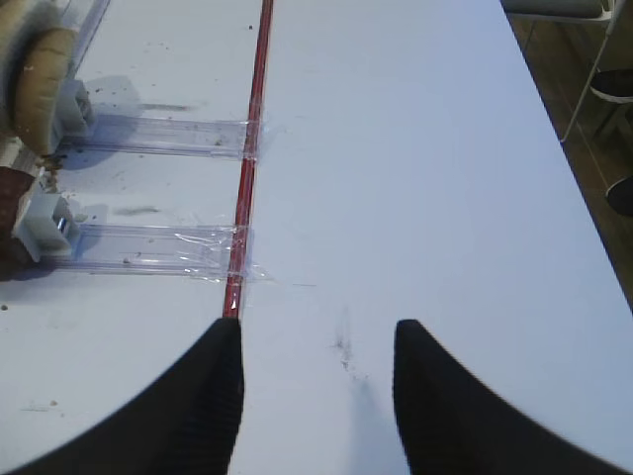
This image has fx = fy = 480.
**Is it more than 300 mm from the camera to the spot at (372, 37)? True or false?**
True

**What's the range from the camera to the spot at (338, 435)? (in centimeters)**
26.9 cm

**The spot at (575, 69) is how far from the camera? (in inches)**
66.4 in

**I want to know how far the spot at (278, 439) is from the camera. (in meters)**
0.265 m

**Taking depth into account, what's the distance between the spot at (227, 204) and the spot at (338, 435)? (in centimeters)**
17.6 cm

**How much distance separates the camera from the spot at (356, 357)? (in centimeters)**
29.6 cm

